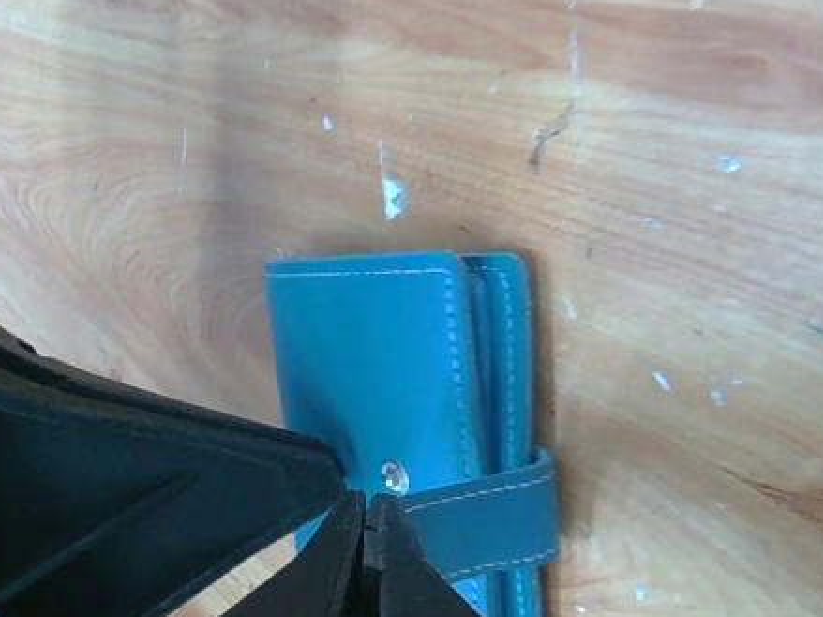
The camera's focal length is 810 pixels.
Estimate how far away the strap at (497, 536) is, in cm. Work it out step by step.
True size: about 2.1 cm
Edge pixels: (476, 479), (510, 569)
Apparent size = sqrt((510 - 476)^2 + (569 - 479)^2) = 96 px
Distance = focal length * true size / apparent size = 810 * 2.1 / 96 = 17.7 cm
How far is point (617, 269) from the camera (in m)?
0.154
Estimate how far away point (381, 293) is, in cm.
18.5
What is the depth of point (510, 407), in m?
0.173
